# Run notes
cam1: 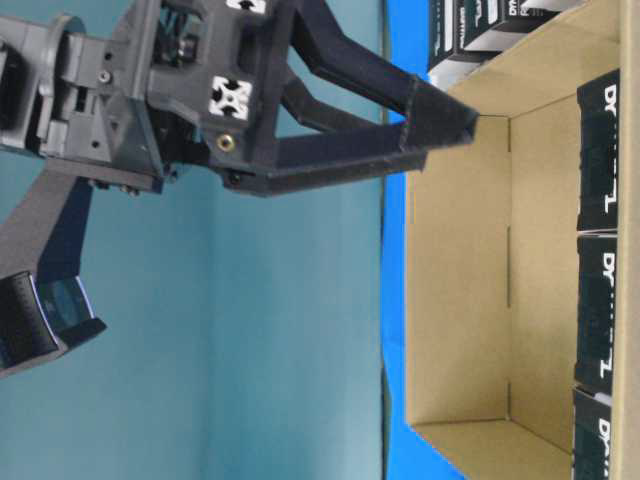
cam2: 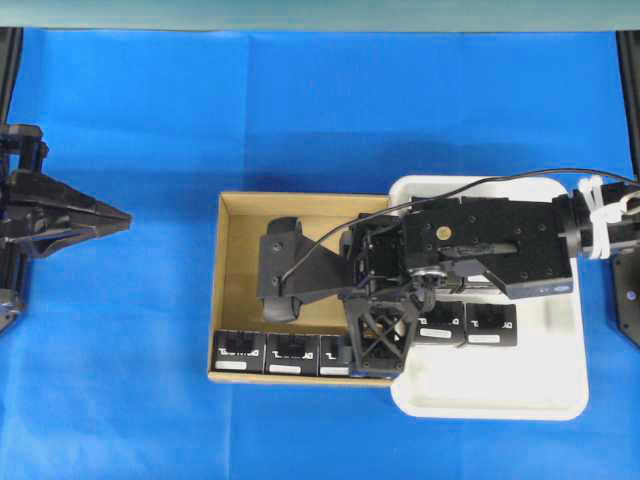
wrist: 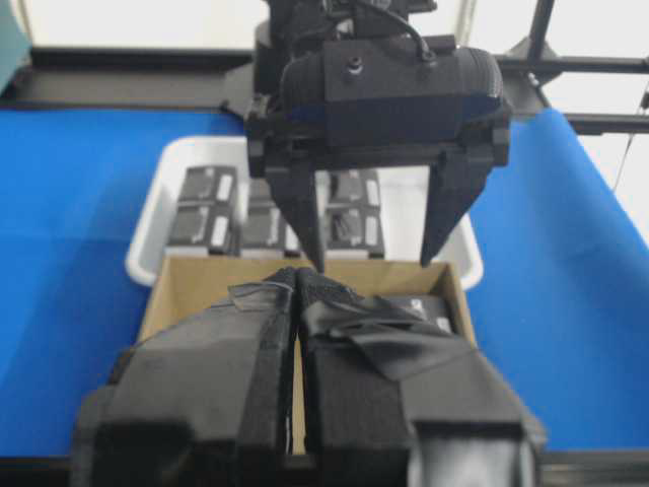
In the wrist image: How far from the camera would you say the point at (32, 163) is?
around 62.8 centimeters
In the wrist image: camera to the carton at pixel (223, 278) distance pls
around 45.1 centimeters
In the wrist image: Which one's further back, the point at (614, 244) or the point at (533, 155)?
the point at (533, 155)
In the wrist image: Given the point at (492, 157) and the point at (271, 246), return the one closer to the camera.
the point at (492, 157)
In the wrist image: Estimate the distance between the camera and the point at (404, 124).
around 26.5 centimeters
